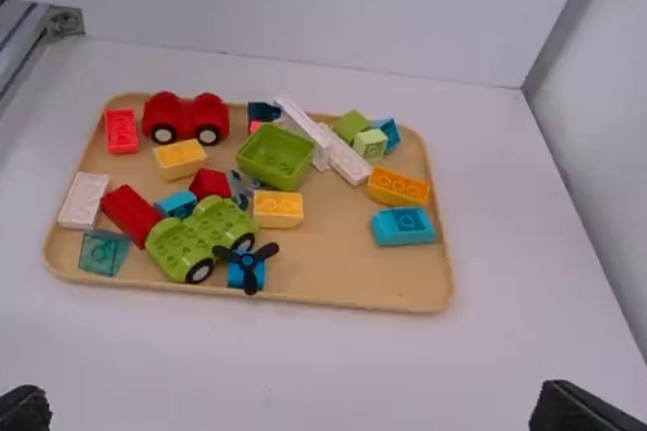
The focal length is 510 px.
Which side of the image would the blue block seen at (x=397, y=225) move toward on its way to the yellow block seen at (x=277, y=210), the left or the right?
left
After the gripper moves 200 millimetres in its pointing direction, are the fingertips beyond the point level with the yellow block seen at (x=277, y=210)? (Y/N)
N
